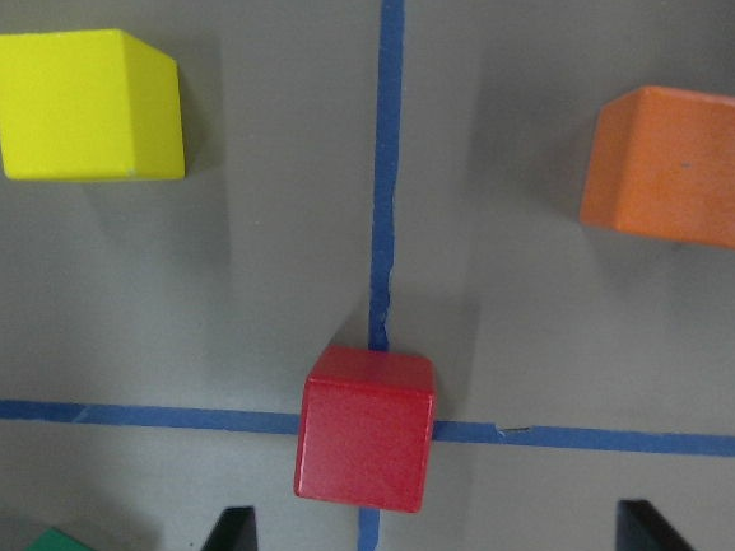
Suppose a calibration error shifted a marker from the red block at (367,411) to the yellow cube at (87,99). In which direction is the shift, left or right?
left
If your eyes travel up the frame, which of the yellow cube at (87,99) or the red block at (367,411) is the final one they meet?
the yellow cube
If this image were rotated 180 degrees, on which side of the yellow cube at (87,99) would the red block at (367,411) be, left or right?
left
